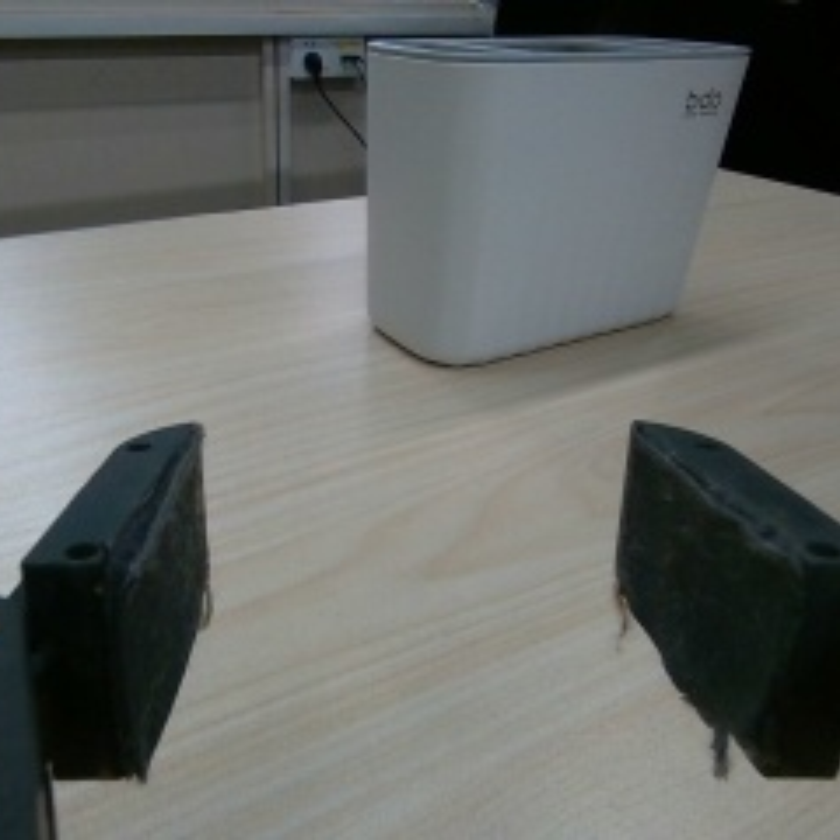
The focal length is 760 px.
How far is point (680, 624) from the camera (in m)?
0.09
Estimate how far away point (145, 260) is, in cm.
40.3
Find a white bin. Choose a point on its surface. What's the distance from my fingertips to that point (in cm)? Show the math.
Where the fingertips would meet: pixel (418, 470), depth ~ 11.4 cm
White bin: pixel (547, 138), depth ~ 26.2 cm
Forward = object depth - fingertip depth = 26.2 - 11.4 = 14.8 cm
Right of the fingertips ~ 5.7 cm
Down from the fingertips ~ -10.5 cm
Total distance = sqrt(forward**2 + right**2 + down**2) = sqrt(14.8**2 + 5.7**2 + (-10.5)**2) = 19.0 cm
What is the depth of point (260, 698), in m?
0.16
